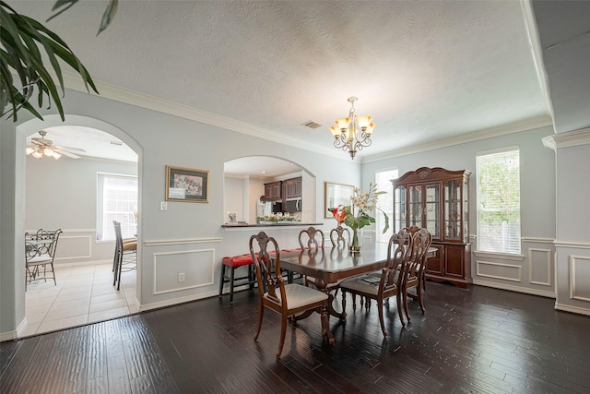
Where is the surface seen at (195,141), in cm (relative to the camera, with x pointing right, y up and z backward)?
(-144, 81, -369)

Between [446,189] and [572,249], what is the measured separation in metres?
1.76

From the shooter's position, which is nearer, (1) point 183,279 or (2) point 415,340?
(2) point 415,340

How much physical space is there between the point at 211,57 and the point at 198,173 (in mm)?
1720

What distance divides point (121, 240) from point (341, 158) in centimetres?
457

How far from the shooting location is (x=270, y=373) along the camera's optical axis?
196 cm

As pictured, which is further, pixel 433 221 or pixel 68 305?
pixel 433 221

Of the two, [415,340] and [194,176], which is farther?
[194,176]

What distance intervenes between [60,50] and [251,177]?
8.11 meters

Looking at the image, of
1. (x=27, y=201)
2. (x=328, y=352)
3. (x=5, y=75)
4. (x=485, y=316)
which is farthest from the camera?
(x=27, y=201)

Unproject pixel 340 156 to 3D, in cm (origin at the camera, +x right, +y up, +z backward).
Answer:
(105, 93, -584)

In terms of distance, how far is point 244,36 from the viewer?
6.96 ft

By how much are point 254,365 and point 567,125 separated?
4.38m

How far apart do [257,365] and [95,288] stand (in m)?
3.56

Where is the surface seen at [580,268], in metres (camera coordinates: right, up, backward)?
(3.59, -0.89, -3.19)

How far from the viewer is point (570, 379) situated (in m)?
1.90

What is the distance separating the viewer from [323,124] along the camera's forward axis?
4105 mm

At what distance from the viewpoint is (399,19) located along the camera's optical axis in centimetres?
192

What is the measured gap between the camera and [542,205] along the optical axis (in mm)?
3877

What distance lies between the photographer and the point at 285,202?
27.4 feet

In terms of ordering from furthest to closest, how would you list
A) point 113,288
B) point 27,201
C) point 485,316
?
1. point 27,201
2. point 113,288
3. point 485,316

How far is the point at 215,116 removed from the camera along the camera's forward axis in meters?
3.79

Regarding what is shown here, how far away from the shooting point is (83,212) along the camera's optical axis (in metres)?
5.90
